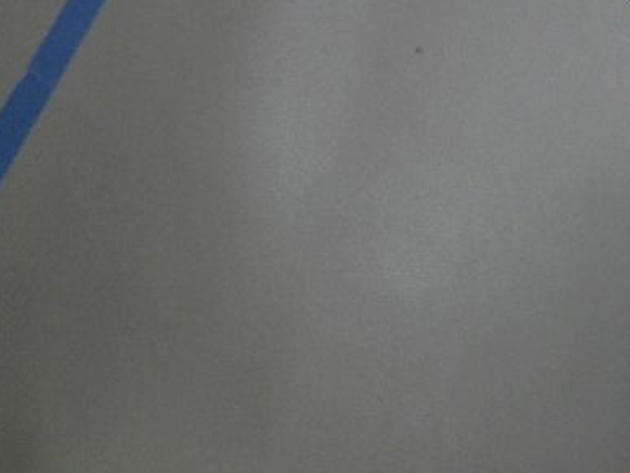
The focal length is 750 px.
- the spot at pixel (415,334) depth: 273 millimeters.
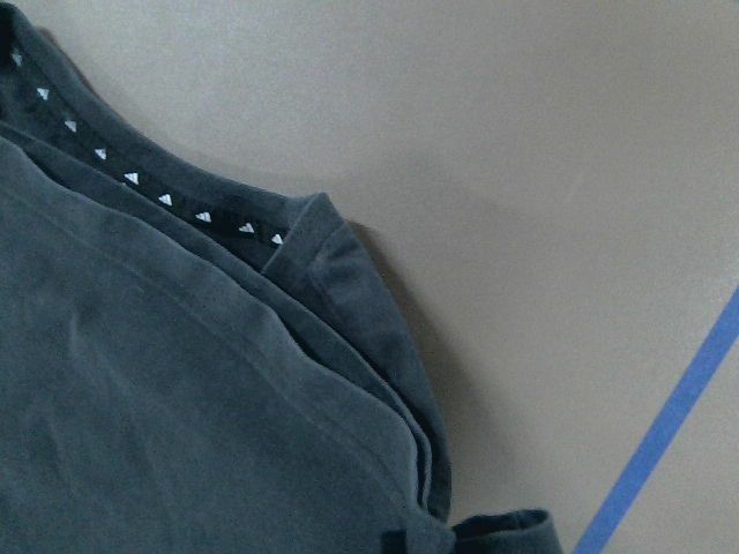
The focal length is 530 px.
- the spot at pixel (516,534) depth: 152 millimeters.
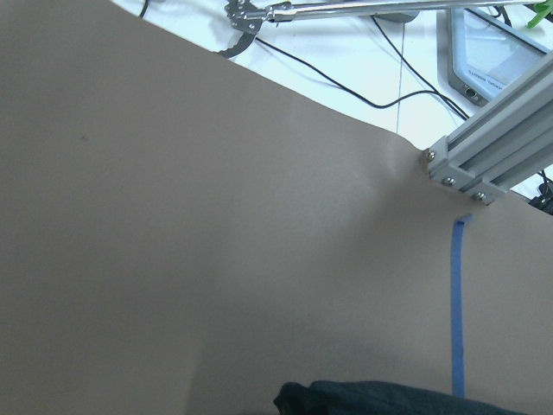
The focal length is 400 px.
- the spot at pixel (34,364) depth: 185 millimeters.
